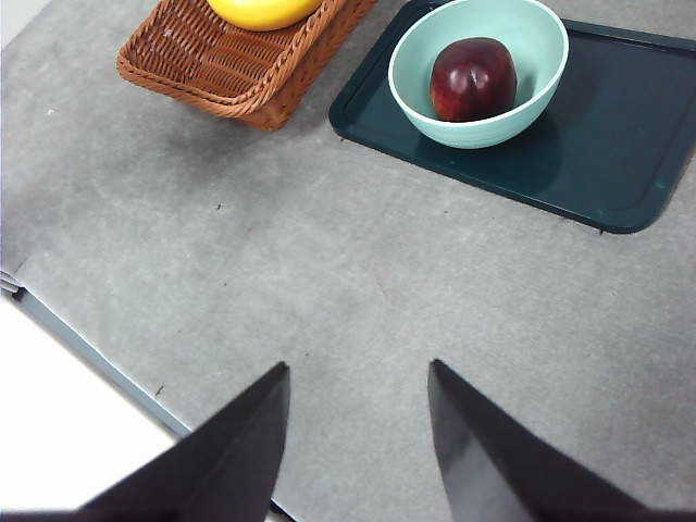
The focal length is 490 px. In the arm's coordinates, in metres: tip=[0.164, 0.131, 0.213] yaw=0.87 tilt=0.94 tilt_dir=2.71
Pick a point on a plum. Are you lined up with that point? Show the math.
Plum: pixel (473, 78)
Where the gripper would land if lowered vertically: (470, 471)
Error right in the image ≈ 0.038 m
Error up in the image ≈ 0.235 m
Image right, in the arm's axes = (cos(yaw), sin(yaw)) = (cos(0.87), sin(0.87)) = (0.645, 0.764)
Image up, in the arm's axes = (-sin(yaw), cos(yaw)) = (-0.764, 0.645)
Move = error right · image right + error up · image up = 0.038 · (0.645, 0.764) + 0.235 · (-0.764, 0.645) = (-0.155, 0.181) m
Target = tip + move = (0.164, 0.131) + (-0.155, 0.181) = (0.009, 0.312) m
Distance to move = √((-0.155)² + 0.181²) = 0.238 m
Lined up (within 0.02 m)? 0.238 ≥ 0.02, so no
